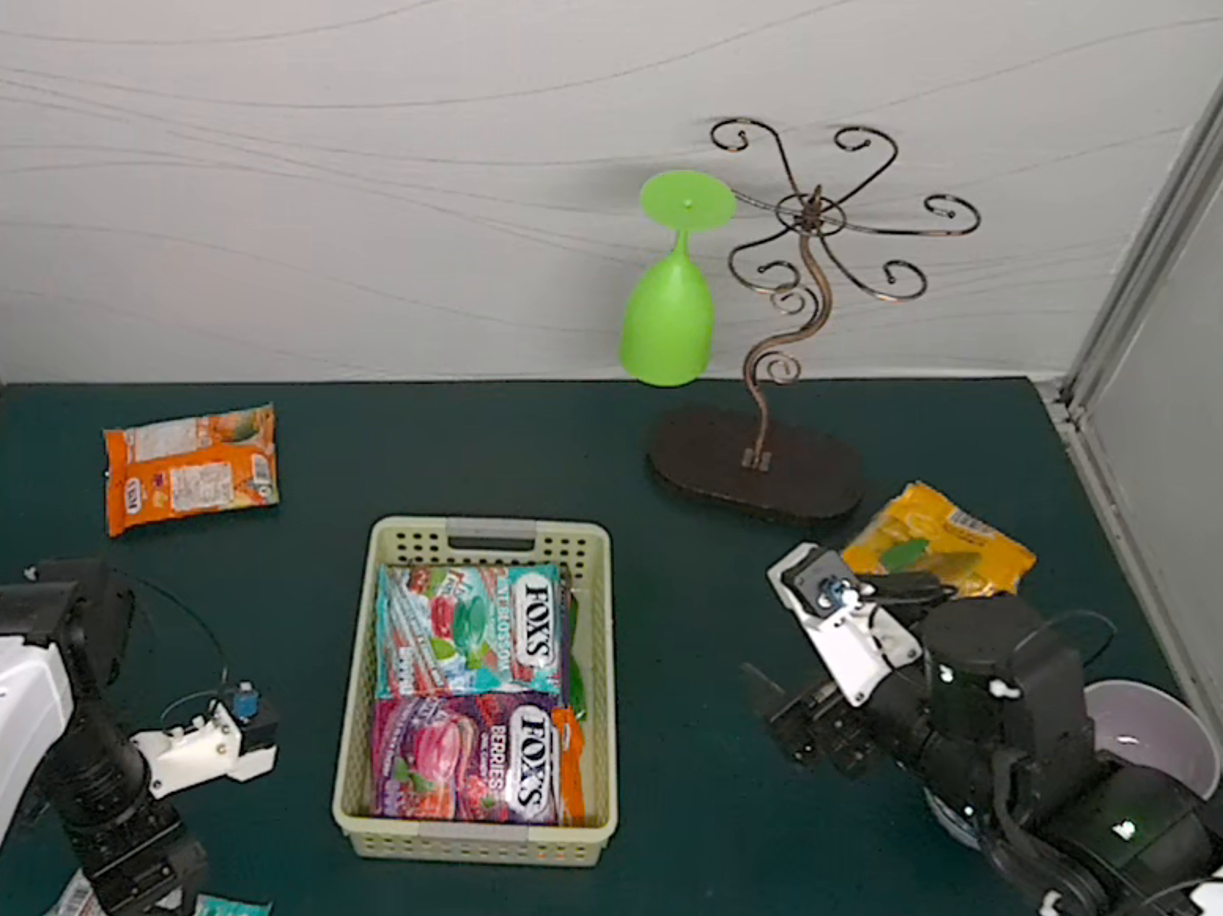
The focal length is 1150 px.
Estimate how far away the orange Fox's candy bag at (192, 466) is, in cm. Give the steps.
Real span ≈ 17.4 cm
Endpoints: (105, 484), (280, 449)
Apparent span = √((280 - 105)² + (484 - 449)²) = 178 px
Depth = focal length · real span / apparent span = 1150 · 17.4 / 178 = 112.4 cm
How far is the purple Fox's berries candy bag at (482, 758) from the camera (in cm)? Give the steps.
Real span ≈ 10.8 cm
Endpoints: (482, 691), (482, 825)
Apparent span = 825 - 691 = 134 px
Depth = focal length · real span / apparent span = 1150 · 10.8 / 134 = 92.7 cm
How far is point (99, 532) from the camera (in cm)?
112.1
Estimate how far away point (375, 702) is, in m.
0.947
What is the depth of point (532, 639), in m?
0.954
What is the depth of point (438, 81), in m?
0.987
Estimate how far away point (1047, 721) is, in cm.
55.0
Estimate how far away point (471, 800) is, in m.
0.894
